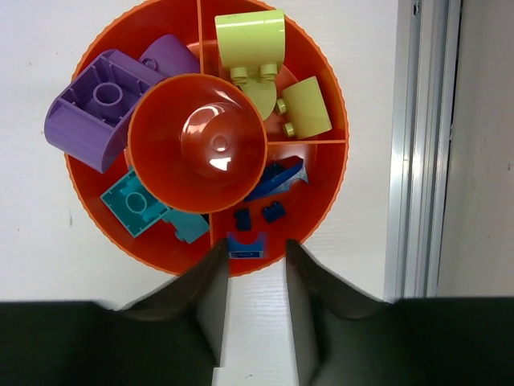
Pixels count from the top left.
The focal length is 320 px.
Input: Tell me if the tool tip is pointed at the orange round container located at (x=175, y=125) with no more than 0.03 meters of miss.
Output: No.
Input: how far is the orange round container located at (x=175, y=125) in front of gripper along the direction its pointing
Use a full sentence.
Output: The forward offset of the orange round container located at (x=175, y=125) from the gripper's fingertips along the tool axis is 6.9 centimeters.
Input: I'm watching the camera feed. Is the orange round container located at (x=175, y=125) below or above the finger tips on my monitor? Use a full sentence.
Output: The orange round container located at (x=175, y=125) appears above the finger tips in the image.
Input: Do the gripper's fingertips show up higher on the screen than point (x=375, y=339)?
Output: Yes.
